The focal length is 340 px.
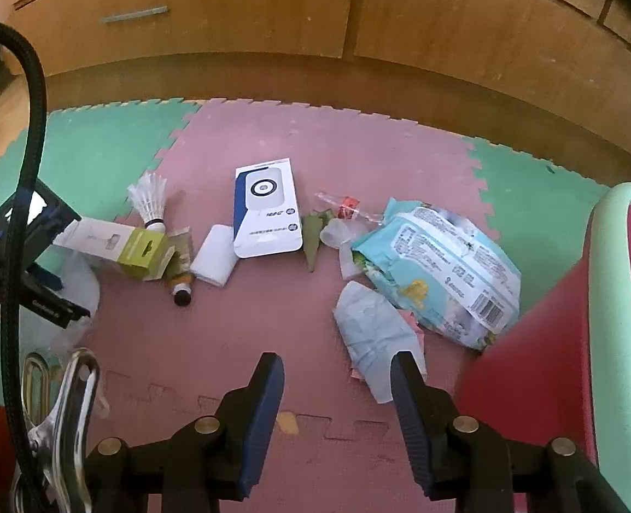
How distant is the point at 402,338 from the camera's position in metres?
0.29

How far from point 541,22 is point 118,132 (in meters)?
0.74

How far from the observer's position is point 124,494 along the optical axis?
0.174 feet

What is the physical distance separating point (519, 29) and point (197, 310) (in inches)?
23.93

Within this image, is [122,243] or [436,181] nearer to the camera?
[122,243]

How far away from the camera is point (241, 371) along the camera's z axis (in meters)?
0.31

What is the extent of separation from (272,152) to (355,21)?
249mm

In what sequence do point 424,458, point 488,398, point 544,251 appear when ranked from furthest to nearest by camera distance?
point 544,251, point 488,398, point 424,458

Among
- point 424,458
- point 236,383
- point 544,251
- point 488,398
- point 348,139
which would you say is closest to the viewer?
point 424,458

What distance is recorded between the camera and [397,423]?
29.3 centimetres

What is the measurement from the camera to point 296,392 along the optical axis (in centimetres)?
30.6

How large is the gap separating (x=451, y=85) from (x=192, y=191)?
46.2 centimetres

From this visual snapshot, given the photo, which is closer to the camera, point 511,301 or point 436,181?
point 511,301

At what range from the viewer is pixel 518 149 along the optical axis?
0.59 m

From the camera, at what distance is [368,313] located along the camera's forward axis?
1.028ft

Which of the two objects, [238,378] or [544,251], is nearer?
[238,378]

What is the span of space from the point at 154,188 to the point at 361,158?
0.996 ft

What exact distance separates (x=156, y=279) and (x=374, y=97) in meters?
0.47

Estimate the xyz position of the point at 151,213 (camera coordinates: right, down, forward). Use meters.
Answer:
(-0.202, -0.055, 0.385)

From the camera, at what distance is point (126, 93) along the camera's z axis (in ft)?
1.92

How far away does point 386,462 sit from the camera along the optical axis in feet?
0.89

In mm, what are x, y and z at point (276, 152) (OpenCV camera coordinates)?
(-60, -159, 503)

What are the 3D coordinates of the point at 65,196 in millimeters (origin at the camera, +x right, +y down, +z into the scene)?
(-404, -104, 438)
